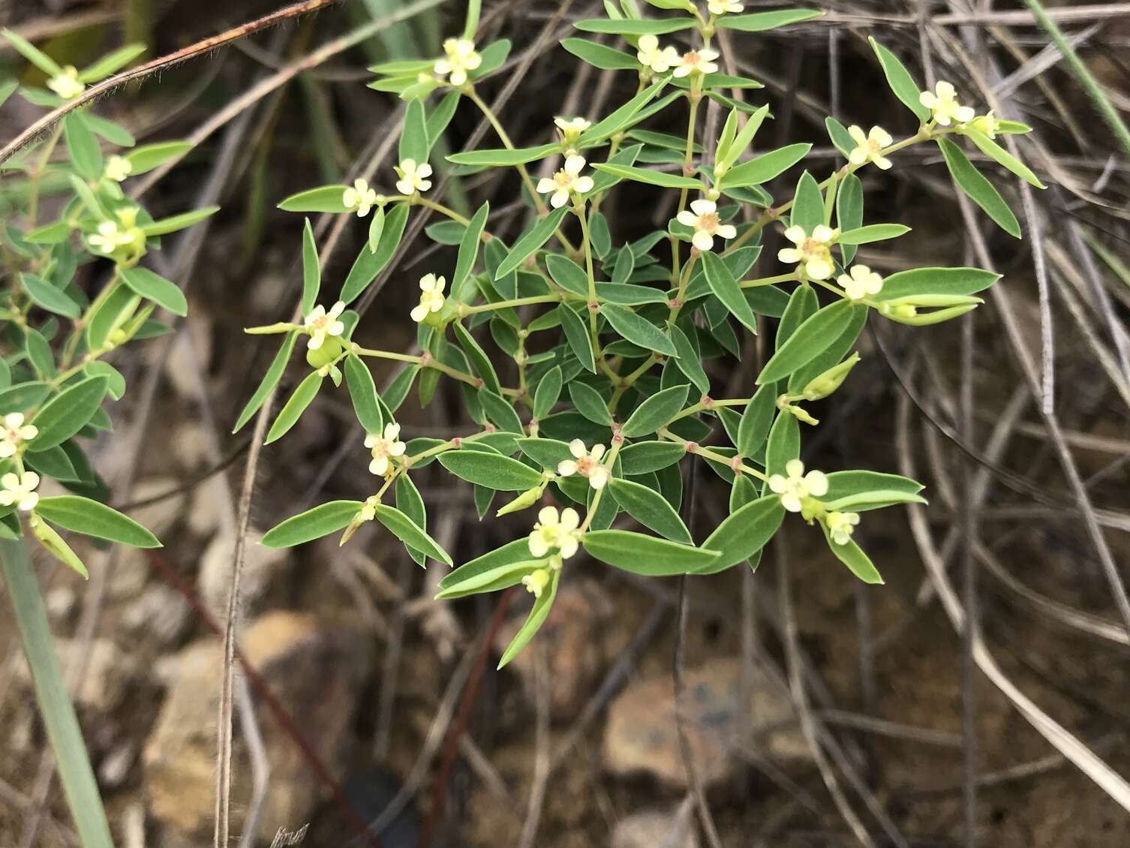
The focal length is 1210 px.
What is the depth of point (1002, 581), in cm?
28.4
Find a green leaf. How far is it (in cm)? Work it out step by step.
Location: (646, 552)
Edges: (584, 545), (715, 558)
Size in the image = sqrt((715 - 584)^2 + (558 - 545)^2) = 132 px
Physical size ≈ 1.8 cm
Distance from the camera = focal length * physical size / size in the image = 1210 * 1.8 / 132 = 16.5 cm
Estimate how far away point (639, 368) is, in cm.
20.6
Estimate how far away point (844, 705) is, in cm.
28.8
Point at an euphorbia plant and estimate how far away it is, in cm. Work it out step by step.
Location: (627, 308)
Edges: (265, 536), (1020, 124)
Size in the image = sqrt((1020 - 265)^2 + (536 - 124)^2) = 860 px
Physical size ≈ 13.8 cm
Distance from the camera = focal length * physical size / size in the image = 1210 * 13.8 / 860 = 19.4 cm
